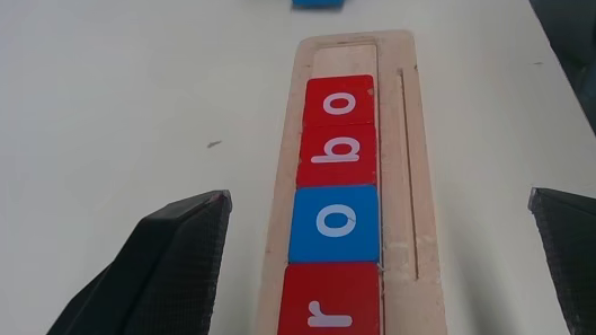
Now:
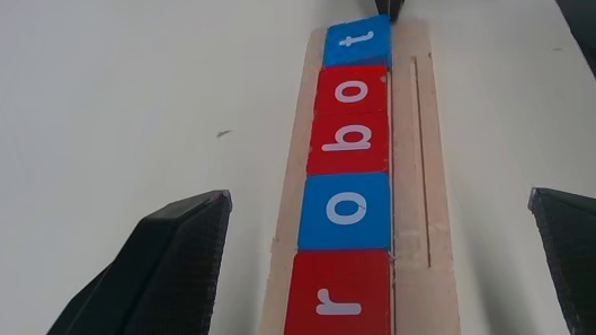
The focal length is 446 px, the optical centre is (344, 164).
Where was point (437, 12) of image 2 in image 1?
[421, 24]
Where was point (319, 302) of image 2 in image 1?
[310, 315]
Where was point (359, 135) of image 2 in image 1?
[348, 148]
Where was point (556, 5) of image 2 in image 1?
[535, 18]
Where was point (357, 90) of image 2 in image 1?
[345, 102]
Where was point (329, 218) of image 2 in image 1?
[319, 230]
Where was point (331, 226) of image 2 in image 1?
[321, 238]
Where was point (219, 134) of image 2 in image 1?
[209, 145]
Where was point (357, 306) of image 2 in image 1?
[348, 318]
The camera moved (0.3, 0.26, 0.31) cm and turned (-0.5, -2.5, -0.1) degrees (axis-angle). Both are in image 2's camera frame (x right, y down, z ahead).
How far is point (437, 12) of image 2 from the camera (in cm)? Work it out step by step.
In image 1: (421, 24)
Lens distortion: small
With the camera's turn undone = (421, 24) rotated by (0.5, 2.5, 0.1) degrees = (442, 19)
Disparity in y = 19 - 12 = 7 px, too small to triangulate
Estimated depth: about 23.9 cm
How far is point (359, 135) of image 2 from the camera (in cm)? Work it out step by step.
In image 1: (348, 148)
Lens distortion: small
With the camera's turn undone = (348, 148) rotated by (0.5, 2.5, 0.1) degrees = (368, 144)
Disparity in x = 368 - 359 = 9 px, too small to triangulate
Estimated depth: about 16.2 cm
